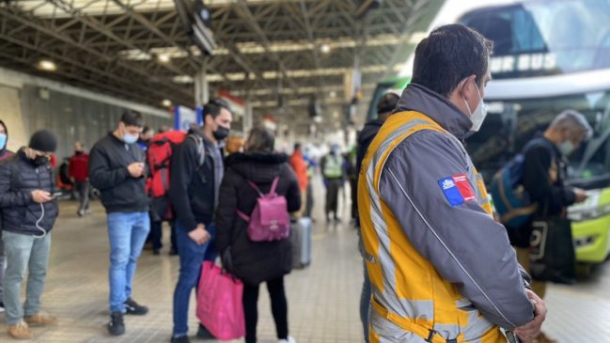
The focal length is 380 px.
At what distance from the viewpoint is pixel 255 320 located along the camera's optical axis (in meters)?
2.77

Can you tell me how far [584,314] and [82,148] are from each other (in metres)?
6.55

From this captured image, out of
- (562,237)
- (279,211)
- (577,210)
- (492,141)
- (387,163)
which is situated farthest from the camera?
(492,141)

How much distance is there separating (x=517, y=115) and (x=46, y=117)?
19.9 ft

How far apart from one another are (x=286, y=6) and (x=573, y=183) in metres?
10.3

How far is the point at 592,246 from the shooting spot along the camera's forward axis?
4574mm

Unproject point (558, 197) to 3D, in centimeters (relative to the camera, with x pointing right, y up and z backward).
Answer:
(194, -20, -293)

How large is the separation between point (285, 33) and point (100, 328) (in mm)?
13492

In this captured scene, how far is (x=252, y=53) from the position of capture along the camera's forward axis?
18125 millimetres

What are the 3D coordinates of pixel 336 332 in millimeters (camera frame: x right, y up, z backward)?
(278, -1399, -3336)

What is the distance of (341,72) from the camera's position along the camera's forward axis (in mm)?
23875

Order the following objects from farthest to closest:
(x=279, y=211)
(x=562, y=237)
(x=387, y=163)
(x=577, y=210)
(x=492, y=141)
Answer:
(x=492, y=141)
(x=577, y=210)
(x=562, y=237)
(x=279, y=211)
(x=387, y=163)

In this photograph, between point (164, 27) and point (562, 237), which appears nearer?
point (562, 237)

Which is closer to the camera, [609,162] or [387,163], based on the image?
[387,163]

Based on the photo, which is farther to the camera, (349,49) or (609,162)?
(349,49)

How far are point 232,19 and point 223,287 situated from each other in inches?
489

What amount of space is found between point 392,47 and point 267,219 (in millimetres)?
18525

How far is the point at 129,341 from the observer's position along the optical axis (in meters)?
3.08

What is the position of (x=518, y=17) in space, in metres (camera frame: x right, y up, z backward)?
(3.09, 2.23, -5.55)

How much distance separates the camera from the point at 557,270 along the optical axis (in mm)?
3182

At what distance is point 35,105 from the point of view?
398cm

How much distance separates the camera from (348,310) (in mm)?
3824

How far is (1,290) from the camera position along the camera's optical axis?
3564 millimetres
